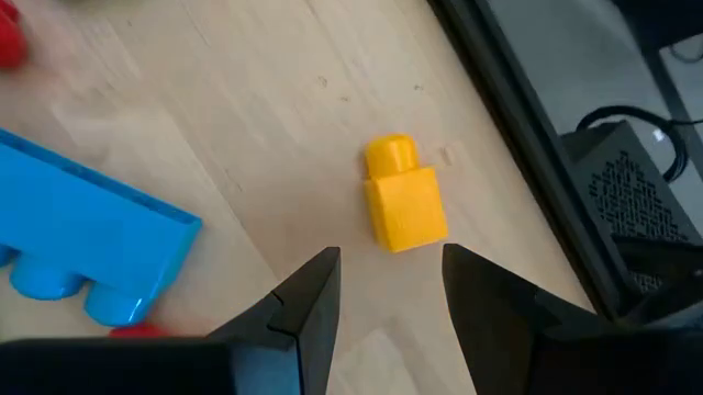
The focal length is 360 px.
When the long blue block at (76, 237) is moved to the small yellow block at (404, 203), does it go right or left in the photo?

right

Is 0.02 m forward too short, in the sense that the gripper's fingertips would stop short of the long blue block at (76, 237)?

yes

